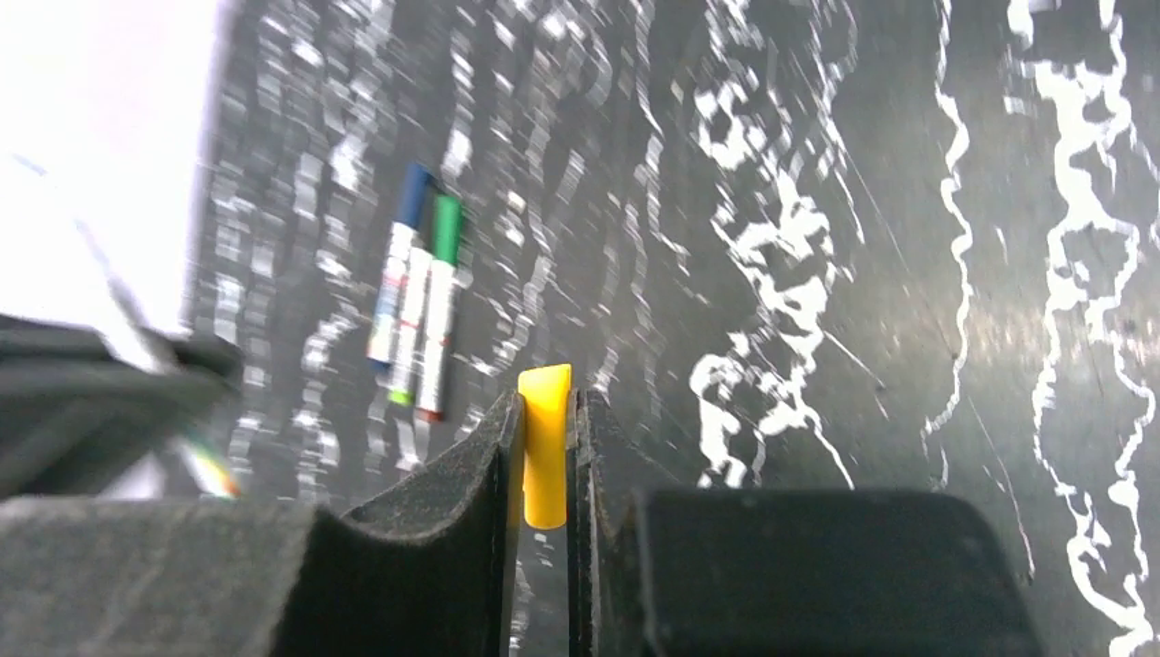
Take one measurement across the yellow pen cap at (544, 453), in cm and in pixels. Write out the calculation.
Real span ≈ 4.1 cm
Edge pixels: (544, 367), (544, 529)
Apparent span = 529 - 367 = 162 px
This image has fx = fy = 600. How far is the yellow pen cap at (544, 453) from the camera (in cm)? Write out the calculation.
Distance from the camera = focal length * real span / apparent span = 600 * 4.1 / 162 = 15.2 cm
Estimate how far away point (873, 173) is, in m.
0.247
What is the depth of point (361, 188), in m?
0.444
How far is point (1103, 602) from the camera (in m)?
0.191
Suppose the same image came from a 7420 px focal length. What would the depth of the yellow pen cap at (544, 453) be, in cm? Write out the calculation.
Distance from the camera = focal length * real span / apparent span = 7420 * 4.1 / 162 = 187.8 cm
